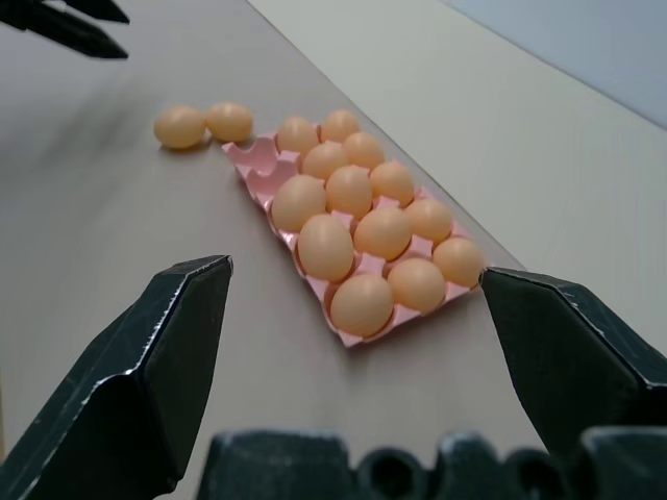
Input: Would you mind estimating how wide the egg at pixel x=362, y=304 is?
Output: Close to 4.0cm.
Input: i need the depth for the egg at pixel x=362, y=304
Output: 26.5cm from the camera.
